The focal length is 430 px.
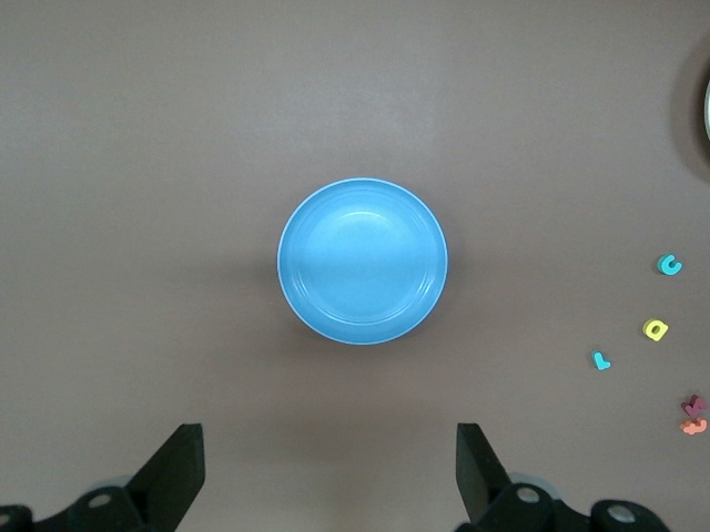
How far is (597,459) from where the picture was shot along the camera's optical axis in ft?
1.923

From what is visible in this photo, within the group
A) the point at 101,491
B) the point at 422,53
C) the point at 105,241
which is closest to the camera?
the point at 101,491

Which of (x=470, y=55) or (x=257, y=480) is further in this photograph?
(x=257, y=480)

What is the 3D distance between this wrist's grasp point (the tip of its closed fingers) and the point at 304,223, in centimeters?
36.3

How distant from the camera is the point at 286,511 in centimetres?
59.4

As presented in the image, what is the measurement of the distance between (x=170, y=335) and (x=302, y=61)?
0.365 meters

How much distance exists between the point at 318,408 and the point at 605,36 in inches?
21.95

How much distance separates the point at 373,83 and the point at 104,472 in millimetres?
612

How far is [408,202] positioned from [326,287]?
142mm

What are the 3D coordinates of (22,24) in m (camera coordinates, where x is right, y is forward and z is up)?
(-0.363, 0.464, 0.266)

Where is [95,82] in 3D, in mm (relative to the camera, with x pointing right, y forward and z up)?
(-294, 477, 211)

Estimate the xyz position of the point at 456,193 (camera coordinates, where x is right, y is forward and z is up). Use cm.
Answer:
(11.6, 51.0, 9.2)

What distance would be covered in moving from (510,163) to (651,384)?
35.3 cm

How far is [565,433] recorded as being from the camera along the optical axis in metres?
0.577

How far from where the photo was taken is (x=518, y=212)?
1.692ft

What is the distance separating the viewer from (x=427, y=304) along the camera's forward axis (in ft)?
1.688

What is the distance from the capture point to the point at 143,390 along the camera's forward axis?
1.817 feet

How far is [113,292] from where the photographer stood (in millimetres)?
526

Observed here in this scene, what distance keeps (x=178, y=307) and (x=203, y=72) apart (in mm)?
278

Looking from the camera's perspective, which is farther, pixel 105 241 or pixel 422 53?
pixel 105 241

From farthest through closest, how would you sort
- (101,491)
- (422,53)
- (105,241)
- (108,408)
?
(108,408) → (105,241) → (422,53) → (101,491)

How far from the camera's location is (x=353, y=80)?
482 mm

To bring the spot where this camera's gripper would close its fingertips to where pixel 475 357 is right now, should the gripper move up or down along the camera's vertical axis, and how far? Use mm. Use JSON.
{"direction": "down", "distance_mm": 49}

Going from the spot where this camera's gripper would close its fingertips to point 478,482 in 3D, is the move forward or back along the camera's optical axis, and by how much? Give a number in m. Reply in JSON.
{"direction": "back", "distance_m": 0.042}

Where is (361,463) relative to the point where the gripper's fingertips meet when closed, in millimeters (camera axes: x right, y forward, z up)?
(14, 416, -199)

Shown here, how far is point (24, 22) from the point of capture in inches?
18.25

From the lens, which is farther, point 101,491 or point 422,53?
point 422,53
